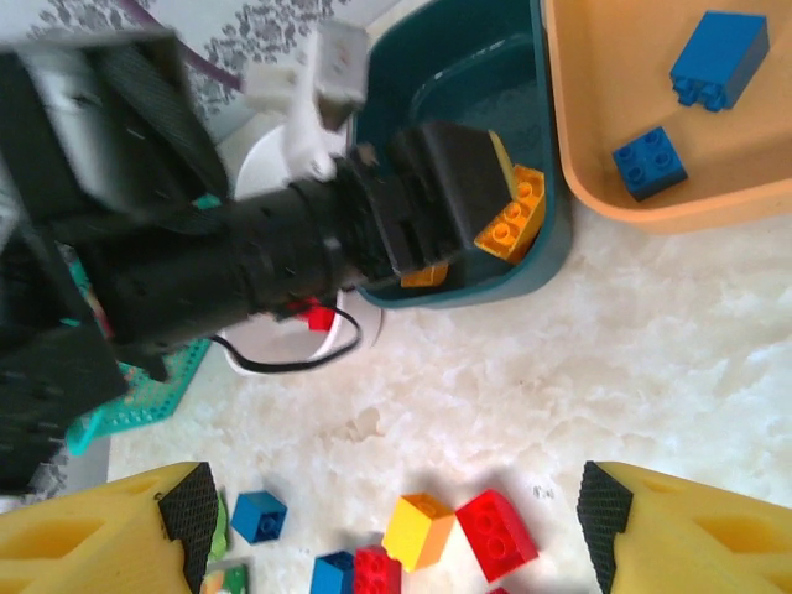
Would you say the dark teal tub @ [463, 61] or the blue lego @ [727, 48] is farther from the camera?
the dark teal tub
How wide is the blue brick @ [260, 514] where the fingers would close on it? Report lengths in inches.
1.9 inches
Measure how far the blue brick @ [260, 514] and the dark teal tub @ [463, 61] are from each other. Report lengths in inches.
17.3 inches
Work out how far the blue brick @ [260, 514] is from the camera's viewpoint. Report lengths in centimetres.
43.6 centimetres
